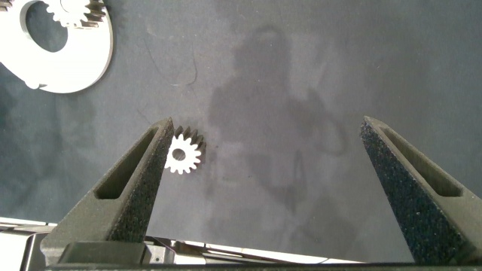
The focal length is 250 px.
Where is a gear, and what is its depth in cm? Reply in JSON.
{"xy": [188, 145], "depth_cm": 27.2}
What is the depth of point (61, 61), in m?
0.270
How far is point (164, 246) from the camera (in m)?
0.427
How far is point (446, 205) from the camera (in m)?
0.073
